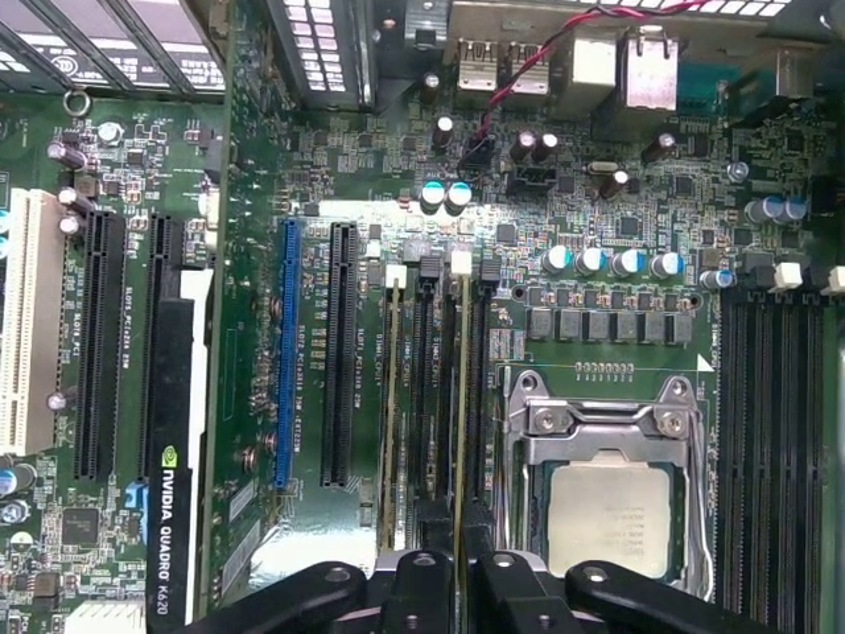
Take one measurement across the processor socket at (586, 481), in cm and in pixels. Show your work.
Actual size ≈ 7.6 cm
Endpoints: (496, 478), (706, 487)
Size in the image = sqrt((706 - 496)^2 + (487 - 478)^2) = 210 px
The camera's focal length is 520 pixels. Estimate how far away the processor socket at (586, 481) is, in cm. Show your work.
Distance = focal length * actual size / size in the image = 520 * 7.6 / 210 = 18.8 cm
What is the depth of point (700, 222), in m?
0.195
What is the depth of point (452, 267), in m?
0.170
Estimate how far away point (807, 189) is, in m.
0.198
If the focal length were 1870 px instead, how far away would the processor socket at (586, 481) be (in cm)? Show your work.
Distance = focal length * actual size / size in the image = 1870 * 7.6 / 210 = 67.7 cm
